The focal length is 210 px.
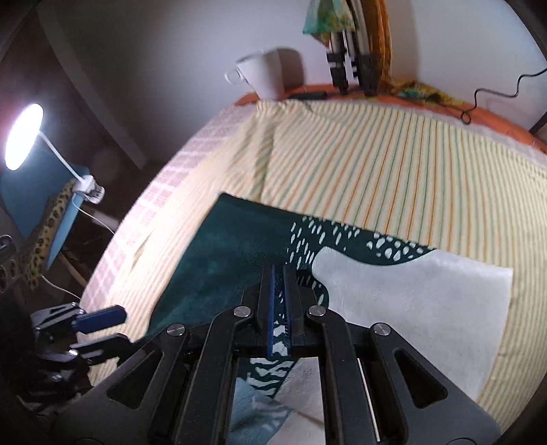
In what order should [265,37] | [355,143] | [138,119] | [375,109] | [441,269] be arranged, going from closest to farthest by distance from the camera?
1. [441,269]
2. [355,143]
3. [375,109]
4. [265,37]
5. [138,119]

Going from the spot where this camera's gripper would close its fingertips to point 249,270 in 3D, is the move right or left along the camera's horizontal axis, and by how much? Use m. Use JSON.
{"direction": "left", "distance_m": 0.021}

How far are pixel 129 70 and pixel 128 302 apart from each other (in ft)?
2.916

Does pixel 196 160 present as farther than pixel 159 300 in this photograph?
Yes

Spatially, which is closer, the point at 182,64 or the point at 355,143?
the point at 355,143

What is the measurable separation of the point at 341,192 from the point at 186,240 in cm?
16.3

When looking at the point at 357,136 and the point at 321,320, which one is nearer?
the point at 321,320

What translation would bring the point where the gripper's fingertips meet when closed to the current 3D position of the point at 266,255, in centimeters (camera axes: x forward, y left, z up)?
(3.4, 0.7, 0.6)

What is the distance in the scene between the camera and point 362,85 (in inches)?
10.43

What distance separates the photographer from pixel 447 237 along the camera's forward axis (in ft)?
0.391

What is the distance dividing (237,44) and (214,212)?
392 millimetres

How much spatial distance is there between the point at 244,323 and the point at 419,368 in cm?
6.7

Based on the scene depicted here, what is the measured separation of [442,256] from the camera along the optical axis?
0.373ft

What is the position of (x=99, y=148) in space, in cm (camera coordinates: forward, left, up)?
(100.8, 119.2, 46.6)

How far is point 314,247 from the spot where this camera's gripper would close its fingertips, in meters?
0.039

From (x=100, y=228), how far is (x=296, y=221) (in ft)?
2.382

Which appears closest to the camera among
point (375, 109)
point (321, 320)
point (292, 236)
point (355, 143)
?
point (321, 320)

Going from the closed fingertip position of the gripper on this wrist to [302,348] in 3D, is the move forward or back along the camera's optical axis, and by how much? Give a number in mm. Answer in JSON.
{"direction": "back", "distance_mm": 66}

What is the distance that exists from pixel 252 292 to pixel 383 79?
1.098 feet

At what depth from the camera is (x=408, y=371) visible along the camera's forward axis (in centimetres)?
4.5

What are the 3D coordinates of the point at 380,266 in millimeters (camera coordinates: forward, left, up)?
(129, -74, -35)

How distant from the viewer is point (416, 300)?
107 millimetres

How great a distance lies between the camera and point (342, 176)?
189 millimetres

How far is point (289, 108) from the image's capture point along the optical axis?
29.5 centimetres

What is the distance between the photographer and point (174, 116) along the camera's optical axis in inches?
27.99

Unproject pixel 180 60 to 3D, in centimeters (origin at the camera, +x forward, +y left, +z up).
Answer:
(43.6, 26.9, 44.7)

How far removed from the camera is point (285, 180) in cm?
21.1
